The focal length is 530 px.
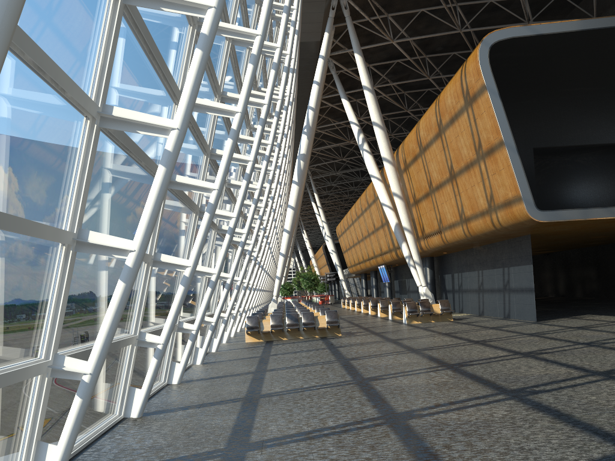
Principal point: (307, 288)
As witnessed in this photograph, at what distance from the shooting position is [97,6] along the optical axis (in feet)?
14.4

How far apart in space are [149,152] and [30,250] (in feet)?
9.37

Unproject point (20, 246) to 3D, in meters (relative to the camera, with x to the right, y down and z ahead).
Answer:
(-2.09, -0.30, 3.85)

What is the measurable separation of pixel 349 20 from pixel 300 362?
1782 cm

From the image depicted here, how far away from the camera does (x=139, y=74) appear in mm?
5642

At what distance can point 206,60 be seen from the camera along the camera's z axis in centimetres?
468

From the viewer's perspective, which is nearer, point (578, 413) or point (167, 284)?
point (578, 413)

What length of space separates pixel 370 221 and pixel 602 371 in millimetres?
27960

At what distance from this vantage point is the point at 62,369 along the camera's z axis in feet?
14.9

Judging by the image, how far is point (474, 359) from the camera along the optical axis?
10555 mm

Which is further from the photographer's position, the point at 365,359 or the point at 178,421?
the point at 365,359

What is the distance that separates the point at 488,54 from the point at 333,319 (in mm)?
9223

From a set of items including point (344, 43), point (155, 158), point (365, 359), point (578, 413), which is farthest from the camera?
point (344, 43)

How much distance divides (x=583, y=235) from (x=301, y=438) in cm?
1881

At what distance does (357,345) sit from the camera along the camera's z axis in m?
14.6

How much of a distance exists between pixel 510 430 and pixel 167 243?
18.3ft

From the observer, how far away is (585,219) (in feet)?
48.2

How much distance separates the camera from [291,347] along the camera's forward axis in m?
15.3

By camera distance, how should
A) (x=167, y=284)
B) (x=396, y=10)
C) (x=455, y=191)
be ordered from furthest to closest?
1. (x=396, y=10)
2. (x=455, y=191)
3. (x=167, y=284)

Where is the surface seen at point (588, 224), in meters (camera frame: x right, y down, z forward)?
(8.58, -1.93, 16.15)

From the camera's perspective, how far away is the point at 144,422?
22.7 ft

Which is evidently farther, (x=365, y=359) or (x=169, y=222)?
(x=365, y=359)

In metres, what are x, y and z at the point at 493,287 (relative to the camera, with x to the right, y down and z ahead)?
(7.67, -0.01, 21.78)
